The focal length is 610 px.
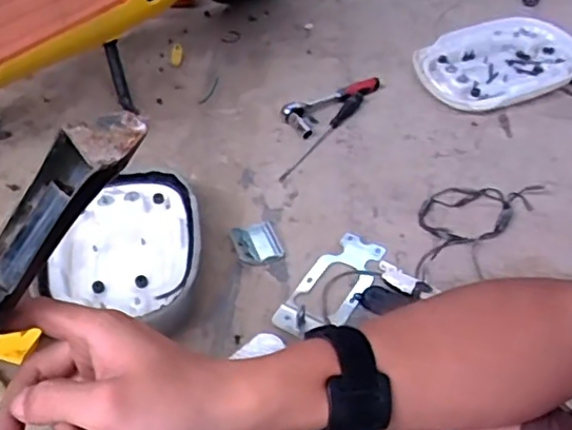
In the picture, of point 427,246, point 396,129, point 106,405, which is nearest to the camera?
point 106,405

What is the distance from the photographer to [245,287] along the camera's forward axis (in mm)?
1037

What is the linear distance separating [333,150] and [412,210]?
0.745ft

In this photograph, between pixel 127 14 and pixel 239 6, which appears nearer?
pixel 127 14

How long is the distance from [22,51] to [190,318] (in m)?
0.63

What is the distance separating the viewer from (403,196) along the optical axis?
1203 mm

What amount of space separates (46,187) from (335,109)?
1149 mm

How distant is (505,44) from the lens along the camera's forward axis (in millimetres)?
1597

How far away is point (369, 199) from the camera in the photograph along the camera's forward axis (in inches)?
47.18

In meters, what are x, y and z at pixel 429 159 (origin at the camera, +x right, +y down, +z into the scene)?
(0.295, -0.113, 1.303)

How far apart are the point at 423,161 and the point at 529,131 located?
0.814 ft

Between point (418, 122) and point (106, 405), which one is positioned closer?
point (106, 405)

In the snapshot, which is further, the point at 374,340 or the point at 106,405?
the point at 374,340

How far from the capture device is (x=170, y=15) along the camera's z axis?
5.456 feet

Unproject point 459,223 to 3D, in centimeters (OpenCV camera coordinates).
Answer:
(31.4, 1.8, 113.6)

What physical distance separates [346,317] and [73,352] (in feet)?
2.38

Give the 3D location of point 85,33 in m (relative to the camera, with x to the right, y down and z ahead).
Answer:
(-0.409, -0.370, 1.239)

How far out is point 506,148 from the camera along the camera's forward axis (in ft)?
4.32

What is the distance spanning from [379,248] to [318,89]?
516 mm

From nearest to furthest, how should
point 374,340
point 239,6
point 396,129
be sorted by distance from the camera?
point 374,340 → point 396,129 → point 239,6

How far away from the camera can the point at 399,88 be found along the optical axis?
4.839 feet

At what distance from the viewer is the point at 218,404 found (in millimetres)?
299

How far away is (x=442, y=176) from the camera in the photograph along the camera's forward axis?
1.25 m
